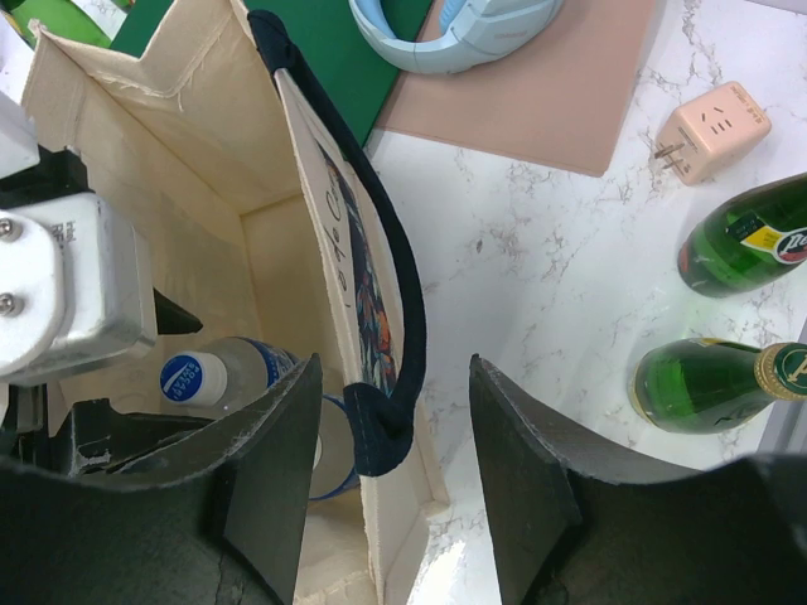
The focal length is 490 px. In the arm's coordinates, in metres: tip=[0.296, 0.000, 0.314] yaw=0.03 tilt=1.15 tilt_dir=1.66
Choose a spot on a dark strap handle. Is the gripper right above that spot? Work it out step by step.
Dark strap handle: at (382, 419)
Where the gripper would land: (444, 419)
Offset right in the image ≈ -0.013 m
Offset up in the image ≈ -0.011 m
Image right, in the arm's axes = (cos(yaw), sin(yaw)) = (cos(0.03), sin(0.03)) = (1.000, 0.030)
Image up, in the arm's axes = (-sin(yaw), cos(yaw)) = (-0.030, 1.000)
Move = offset right * image right + offset up * image up = -0.013 * (1.000, 0.030) + (-0.011) * (-0.030, 1.000) = (-0.013, -0.011) m
Target = tip + move = (0.296, 0.000) + (-0.013, -0.011) = (0.283, -0.011) m
Distance to move = sqrt((-0.013)^2 + (-0.011)^2) = 0.017 m
Lined up (within 0.02 m)? 0.017 < 0.02, so yes
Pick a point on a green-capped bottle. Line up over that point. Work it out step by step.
Green-capped bottle: at (696, 385)
Where the gripper would land: (444, 419)
Offset right in the image ≈ 0.161 m
Offset up in the image ≈ 0.012 m
Image right, in the arm's axes = (cos(yaw), sin(yaw)) = (cos(0.03), sin(0.03)) = (1.000, 0.030)
Image up, in the arm's axes = (-sin(yaw), cos(yaw)) = (-0.030, 1.000)
Move = offset right * image right + offset up * image up = 0.161 * (1.000, 0.030) + 0.012 * (-0.030, 1.000) = (0.161, 0.017) m
Target = tip + move = (0.296, 0.000) + (0.161, 0.017) = (0.457, 0.017) m
Distance to move = sqrt(0.161^2 + 0.017^2) = 0.162 m
Lined up before the move (within 0.02 m)? 0.162 >= 0.02, so no
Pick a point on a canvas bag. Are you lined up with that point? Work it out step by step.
Canvas bag: at (211, 150)
Where the gripper would land: (444, 419)
Offset right in the image ≈ -0.160 m
Offset up in the image ≈ 0.191 m
Image right, in the arm's axes = (cos(yaw), sin(yaw)) = (cos(0.03), sin(0.03)) = (1.000, 0.030)
Image up, in the arm's axes = (-sin(yaw), cos(yaw)) = (-0.030, 1.000)
Move = offset right * image right + offset up * image up = -0.160 * (1.000, 0.030) + 0.191 * (-0.030, 1.000) = (-0.166, 0.186) m
Target = tip + move = (0.296, 0.000) + (-0.166, 0.186) = (0.130, 0.186) m
Distance to move = sqrt((-0.166)^2 + 0.186^2) = 0.249 m
Lined up (within 0.02 m)? 0.249 >= 0.02, so no
